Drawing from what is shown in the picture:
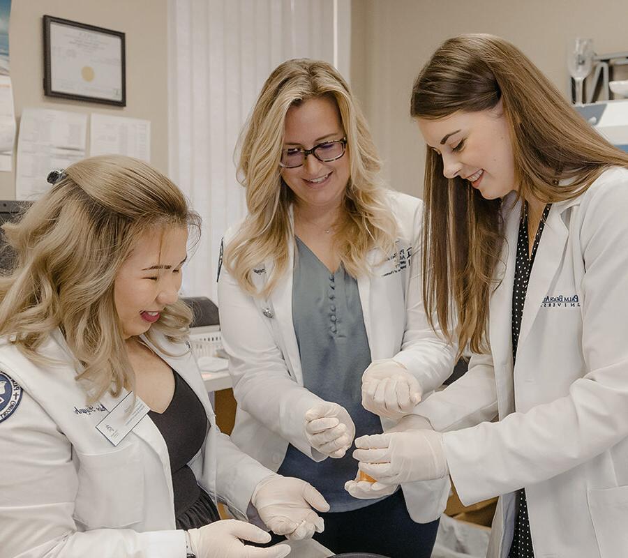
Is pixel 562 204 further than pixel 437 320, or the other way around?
pixel 437 320

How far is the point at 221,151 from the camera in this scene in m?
3.30

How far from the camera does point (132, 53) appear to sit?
116 inches

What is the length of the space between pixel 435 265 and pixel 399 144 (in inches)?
108

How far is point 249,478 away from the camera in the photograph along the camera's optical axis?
138cm

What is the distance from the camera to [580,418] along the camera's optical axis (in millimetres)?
1049

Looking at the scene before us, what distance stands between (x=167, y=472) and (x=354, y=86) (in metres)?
3.22

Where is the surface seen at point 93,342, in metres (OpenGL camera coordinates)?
(-0.36, -0.10, -1.14)

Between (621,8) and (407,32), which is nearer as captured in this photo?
(621,8)

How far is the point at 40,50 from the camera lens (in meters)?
2.65

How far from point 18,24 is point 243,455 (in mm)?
1960

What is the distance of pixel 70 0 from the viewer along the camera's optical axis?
8.92 feet

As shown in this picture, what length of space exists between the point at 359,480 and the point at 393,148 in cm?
299

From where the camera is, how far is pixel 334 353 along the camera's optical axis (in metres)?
1.54

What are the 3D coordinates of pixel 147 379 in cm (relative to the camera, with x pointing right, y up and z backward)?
(-31, -19, -130)

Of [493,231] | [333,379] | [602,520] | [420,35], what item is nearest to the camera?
[602,520]

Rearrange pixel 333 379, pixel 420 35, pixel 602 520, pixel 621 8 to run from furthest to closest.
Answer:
pixel 420 35, pixel 621 8, pixel 333 379, pixel 602 520

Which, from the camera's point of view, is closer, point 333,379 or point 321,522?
point 321,522

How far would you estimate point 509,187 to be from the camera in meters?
1.18

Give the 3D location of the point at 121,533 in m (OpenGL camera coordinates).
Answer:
(-0.29, -0.39, -1.07)

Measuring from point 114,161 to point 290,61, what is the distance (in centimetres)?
57

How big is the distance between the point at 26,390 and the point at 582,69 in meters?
2.82

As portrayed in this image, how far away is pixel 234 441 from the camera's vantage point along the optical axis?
5.46ft
